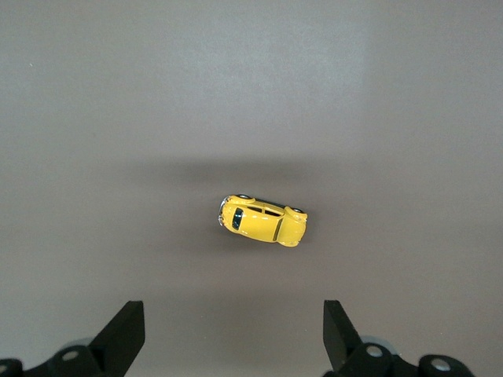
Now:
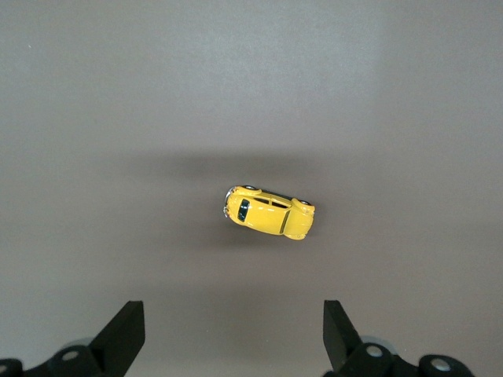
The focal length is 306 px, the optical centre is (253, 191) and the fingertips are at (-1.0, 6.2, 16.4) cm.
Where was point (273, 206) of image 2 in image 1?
[266, 214]
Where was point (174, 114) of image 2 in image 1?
[169, 127]
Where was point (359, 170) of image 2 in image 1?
[351, 177]
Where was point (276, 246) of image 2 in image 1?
[270, 253]
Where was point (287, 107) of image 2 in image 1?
[278, 118]
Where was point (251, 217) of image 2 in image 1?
[245, 225]
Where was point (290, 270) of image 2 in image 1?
[285, 276]
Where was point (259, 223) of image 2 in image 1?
[253, 231]
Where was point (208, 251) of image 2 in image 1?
[204, 258]
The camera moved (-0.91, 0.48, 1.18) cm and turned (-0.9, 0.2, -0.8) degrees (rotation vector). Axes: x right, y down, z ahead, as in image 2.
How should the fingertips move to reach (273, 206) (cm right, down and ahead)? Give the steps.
Same point in image 1: (266, 214)
Lens distortion: small
Without the rotation = (266, 214) rotated by (0.9, -0.2, 0.8) degrees = (265, 209)
Disparity in x = 265 − 273 = -8 px, too small to triangulate
Depth by eye ≈ 34.5 cm
Right of the camera = (x − centre x) × depth / focal length = (273 − 253) × 34.5 / 306 = 2.3 cm
Down from the camera = (y − centre y) × depth / focal length = (206 − 191) × 34.5 / 306 = 1.7 cm
From the fingertips = (right, down, depth) − fingertips = (2.3, 1.7, 34.5) − (-1.0, 6.2, 16.4) = (3.3, -4.5, 18.1) cm
Between the fingers? no
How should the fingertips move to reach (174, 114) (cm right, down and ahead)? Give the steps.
Same point in image 1: (169, 127)
Lens distortion: small
Without the rotation = (169, 127) rotated by (0.9, -0.2, 0.8) degrees = (168, 121)
Disparity in y = 121 − 114 = 7 px, too small to triangulate
Depth by eye ≈ 34.9 cm
Right of the camera ≈ -9.2 cm
Down from the camera ≈ -8.9 cm
From the fingertips = (right, down, depth) − fingertips = (-9.2, -8.9, 34.9) − (-1.0, 6.2, 16.4) = (-8.2, -15.1, 18.5) cm
Between the fingers? no
